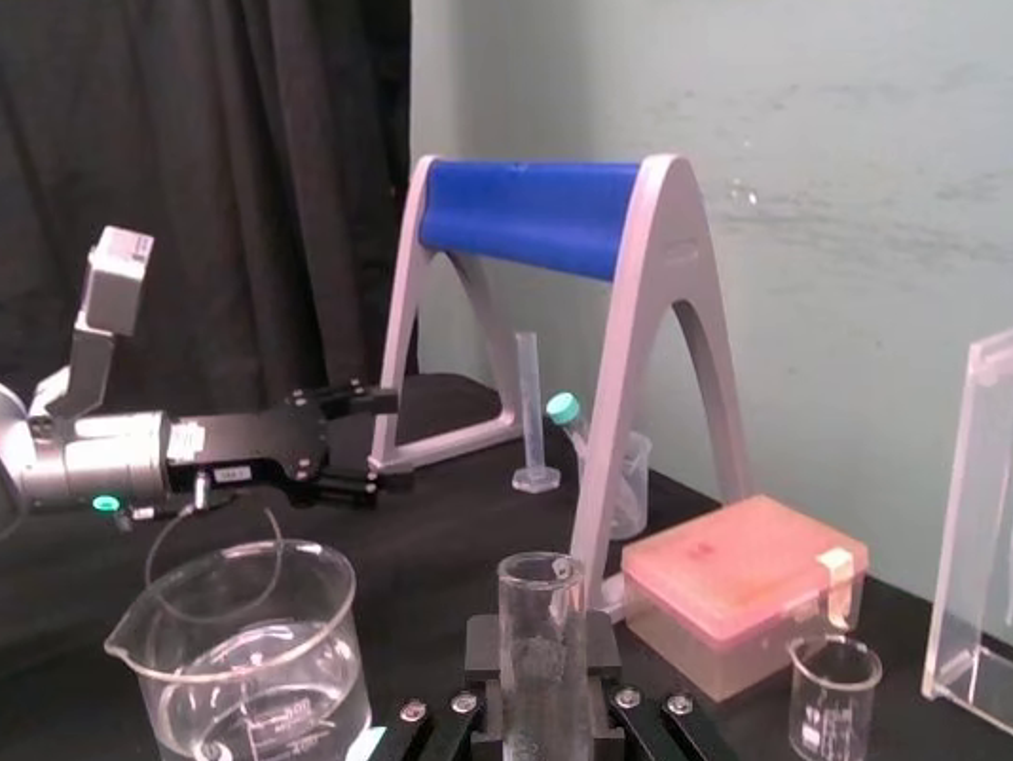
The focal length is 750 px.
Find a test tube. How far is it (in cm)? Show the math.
Position in the image: (545, 665)
Opposite edges: (502, 671), (585, 669)
Size in the image = sqrt((585 - 502)^2 + (671 - 669)^2) = 83 px
Real size ≈ 1.7 cm
Distance from the camera = focal length * real size / size in the image = 750 * 1.7 / 83 = 15.4 cm
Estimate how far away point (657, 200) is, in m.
0.400
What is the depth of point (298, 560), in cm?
34.3
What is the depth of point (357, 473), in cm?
45.6
